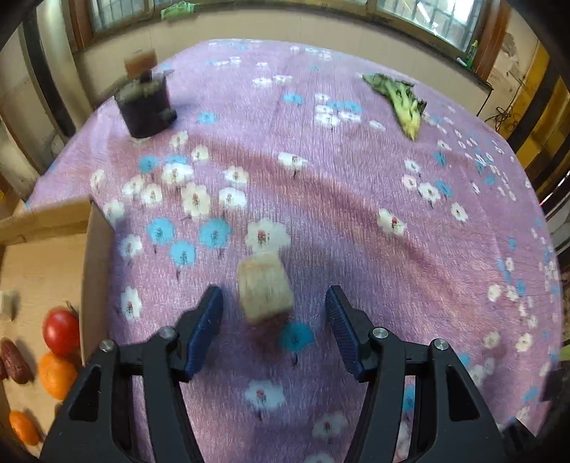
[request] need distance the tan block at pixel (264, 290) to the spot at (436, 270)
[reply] 11.8 cm
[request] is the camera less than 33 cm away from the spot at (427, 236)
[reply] yes
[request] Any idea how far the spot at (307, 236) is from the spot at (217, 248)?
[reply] 5.7 cm
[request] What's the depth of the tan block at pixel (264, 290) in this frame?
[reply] 10.2 cm
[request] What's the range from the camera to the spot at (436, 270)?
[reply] 12.0 cm
